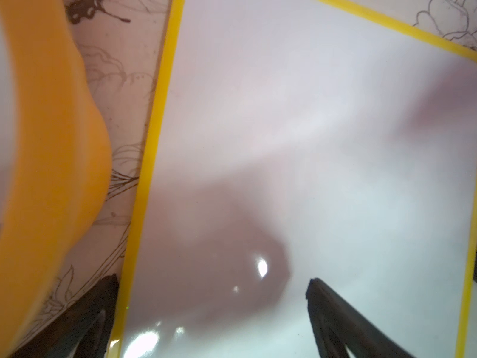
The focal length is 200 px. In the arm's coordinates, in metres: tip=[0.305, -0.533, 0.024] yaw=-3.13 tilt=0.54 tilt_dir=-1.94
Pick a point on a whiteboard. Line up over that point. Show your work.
Whiteboard: pixel (320, 136)
Where the gripper would land: (211, 281)
Error right in the picture ≈ 0.059 m
Error up in the picture ≈ 0.070 m
Picture right, in the arm's axes = (cos(yaw), sin(yaw)) = (cos(-3.13), sin(-3.13)) = (-1.000, -0.012)
Picture up, in the arm's axes = (-sin(yaw), cos(yaw)) = (0.012, -1.000)
Move = error right × picture right + error up × picture up = 0.059 × (-1.000, -0.012) + 0.070 × (0.012, -1.000) = (-0.058, -0.071) m
New position = tip + move = (0.305, -0.533) + (-0.058, -0.071) = (0.247, -0.604) m
Distance to move = √((-0.058)² + (-0.071)²) = 0.092 m
Lined up already (within 0.02 m)? 0.092 ≥ 0.02, so no
